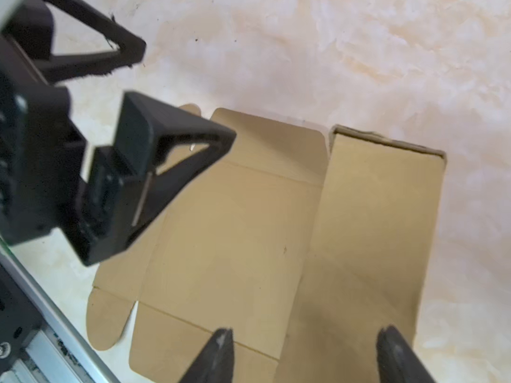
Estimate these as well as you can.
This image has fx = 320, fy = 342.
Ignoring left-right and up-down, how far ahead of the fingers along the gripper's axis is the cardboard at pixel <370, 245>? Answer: 43 millimetres
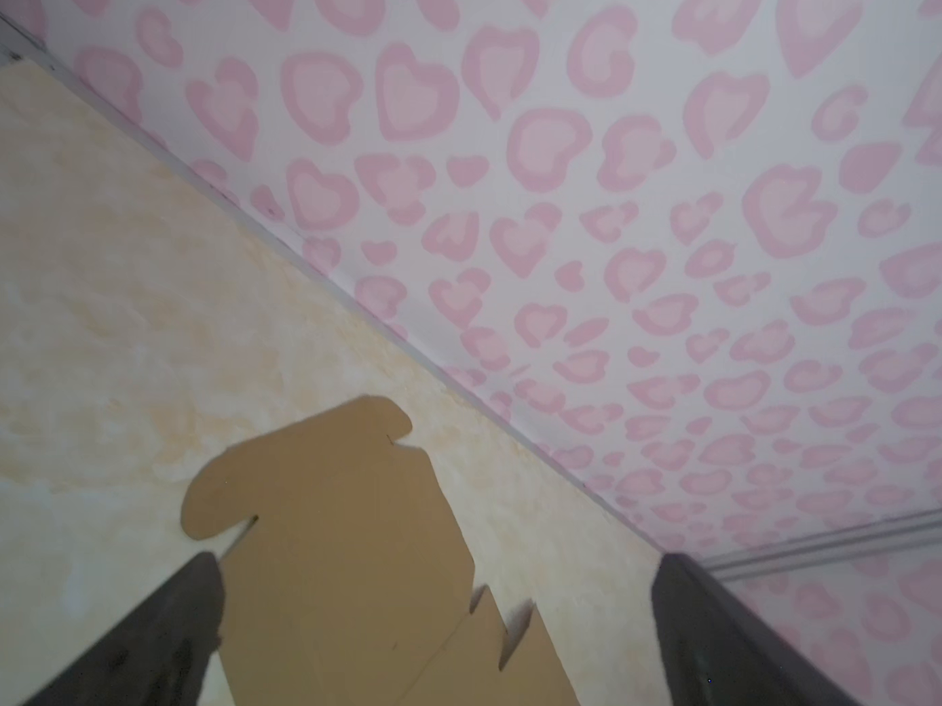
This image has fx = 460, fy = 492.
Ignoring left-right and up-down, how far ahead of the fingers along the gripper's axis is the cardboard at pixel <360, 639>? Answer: 140 millimetres
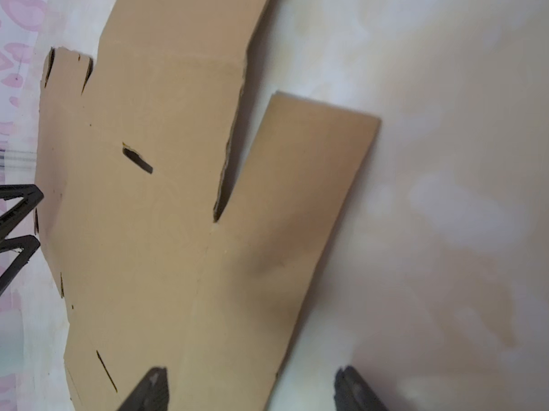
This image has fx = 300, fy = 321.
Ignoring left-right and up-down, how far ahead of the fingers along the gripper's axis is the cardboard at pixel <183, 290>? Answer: 60 millimetres
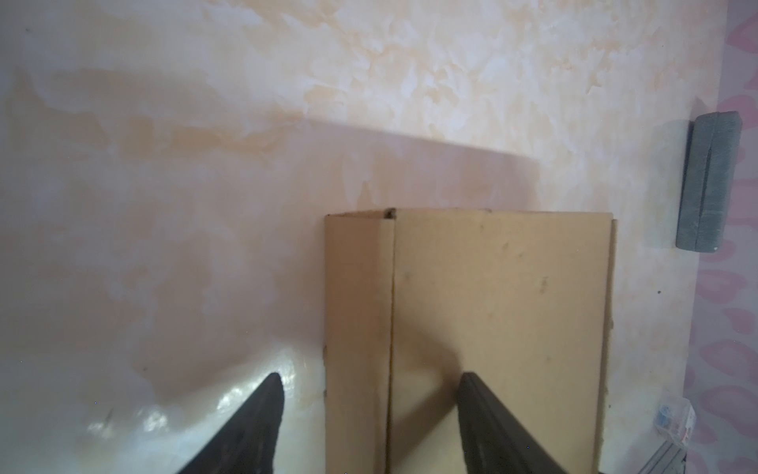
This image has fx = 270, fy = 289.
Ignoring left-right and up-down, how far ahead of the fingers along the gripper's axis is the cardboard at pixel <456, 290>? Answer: 13 millimetres
